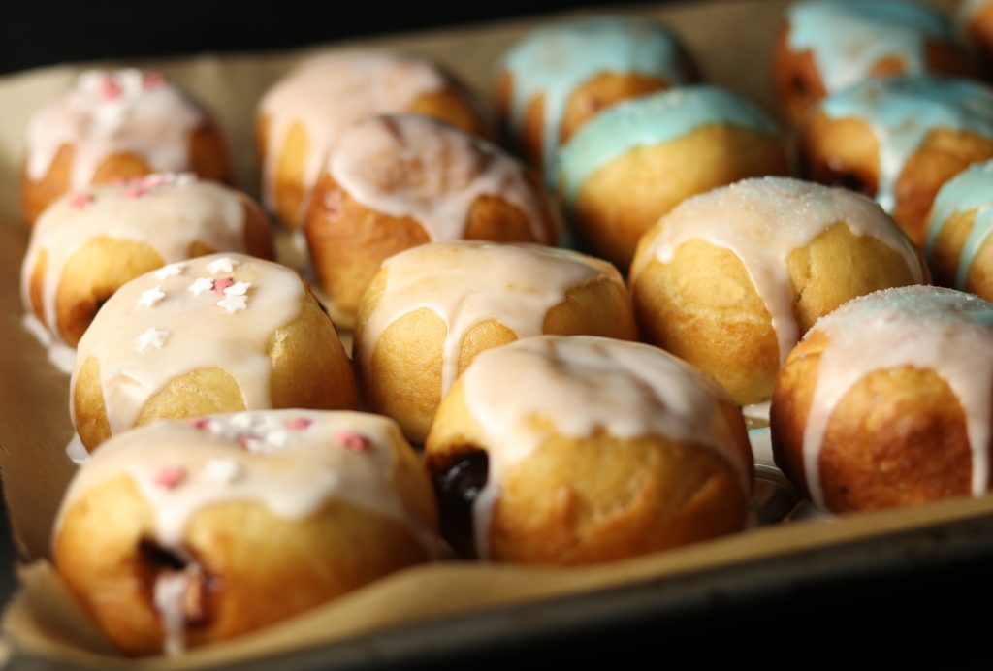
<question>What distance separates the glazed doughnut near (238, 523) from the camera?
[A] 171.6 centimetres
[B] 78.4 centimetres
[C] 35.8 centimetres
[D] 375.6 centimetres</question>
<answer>[C]</answer>
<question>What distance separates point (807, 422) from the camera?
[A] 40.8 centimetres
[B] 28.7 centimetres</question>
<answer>[A]</answer>
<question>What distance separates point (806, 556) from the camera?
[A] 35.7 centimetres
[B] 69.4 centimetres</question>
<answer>[A]</answer>
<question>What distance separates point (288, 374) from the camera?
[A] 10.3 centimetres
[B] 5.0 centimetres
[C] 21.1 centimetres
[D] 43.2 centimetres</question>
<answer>[D]</answer>
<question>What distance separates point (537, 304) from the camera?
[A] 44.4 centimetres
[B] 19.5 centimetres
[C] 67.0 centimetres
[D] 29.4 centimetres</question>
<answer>[A]</answer>
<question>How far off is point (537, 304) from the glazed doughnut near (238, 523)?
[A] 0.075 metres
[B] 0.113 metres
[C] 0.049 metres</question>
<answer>[B]</answer>
